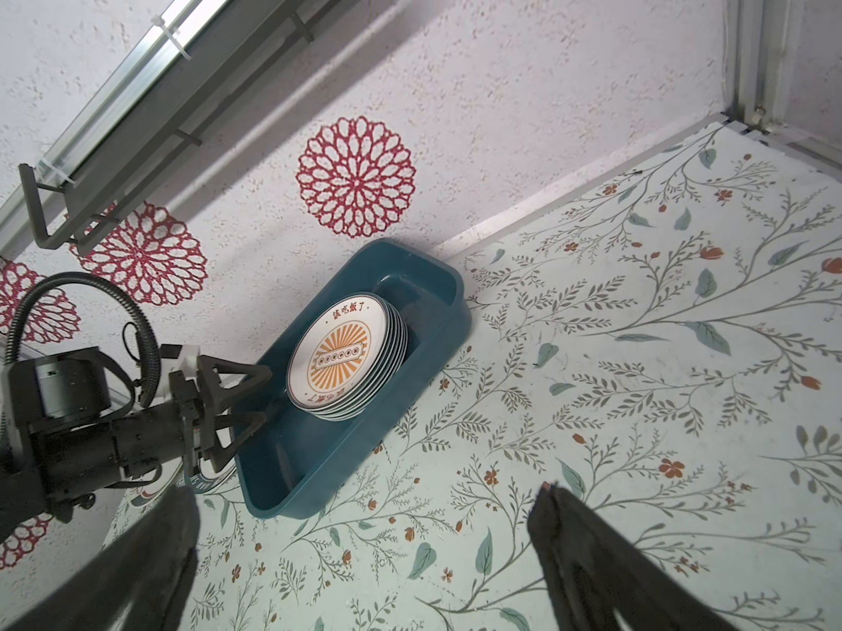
### What's the z-distance of the dark teal plastic bin at (304, 454) from the camera? [inches] Format: JSON
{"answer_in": 19.2}

### From the jaws, how far left or right is the top plate at (343, 340)? [inches] Format: JSON Positive means right.
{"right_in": -1.5}

### how far ahead along the gripper direction is the top plate at (343, 340)
[inches] Format: JSON
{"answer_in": 14.9}

### Q: lateral offset of the dark teal plastic bin at (304, 454) from the end effector's fingertips. [inches] Format: JSON Positive means right.
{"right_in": -3.6}

